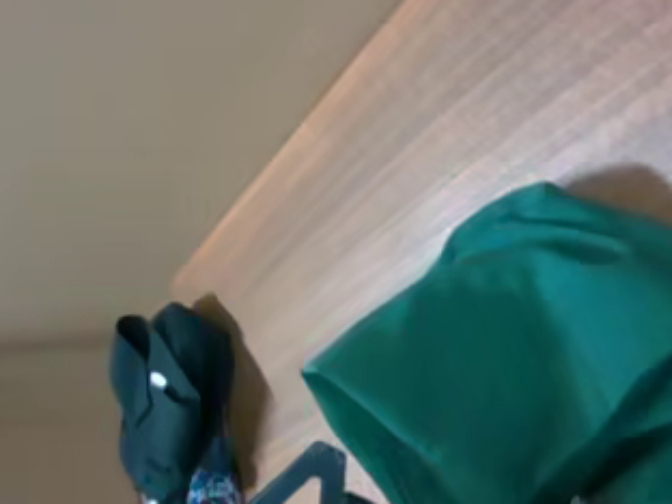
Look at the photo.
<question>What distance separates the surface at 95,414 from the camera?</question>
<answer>104.4 cm.</answer>
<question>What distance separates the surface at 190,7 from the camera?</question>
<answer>45.0 cm.</answer>
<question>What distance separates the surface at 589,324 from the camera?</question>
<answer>28.1 cm.</answer>
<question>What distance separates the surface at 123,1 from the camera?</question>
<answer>43.0 cm.</answer>
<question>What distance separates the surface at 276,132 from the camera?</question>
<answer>62.3 cm.</answer>
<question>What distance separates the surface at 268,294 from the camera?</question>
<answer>66.9 cm.</answer>
